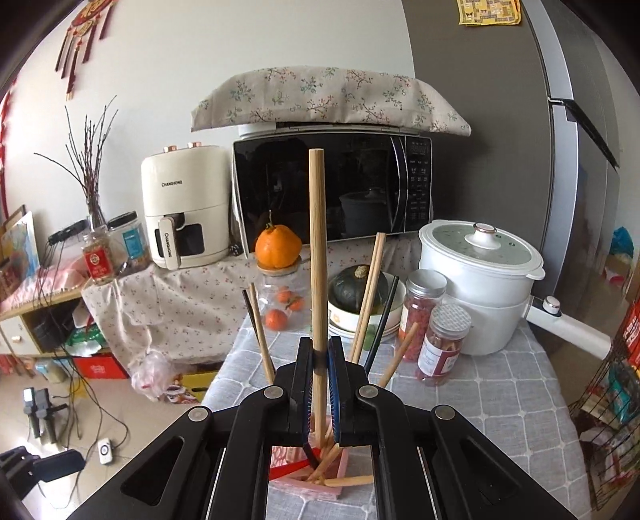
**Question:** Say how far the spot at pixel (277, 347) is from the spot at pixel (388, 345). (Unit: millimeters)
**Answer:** around 193 mm

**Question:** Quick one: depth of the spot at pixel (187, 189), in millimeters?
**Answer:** around 454 mm

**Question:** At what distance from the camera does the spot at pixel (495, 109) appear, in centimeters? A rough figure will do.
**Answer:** around 39 cm

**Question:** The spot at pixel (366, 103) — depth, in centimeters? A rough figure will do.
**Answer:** around 39 cm

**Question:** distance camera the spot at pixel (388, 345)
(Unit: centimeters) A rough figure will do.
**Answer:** around 41 cm

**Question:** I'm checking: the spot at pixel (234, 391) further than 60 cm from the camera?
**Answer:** no

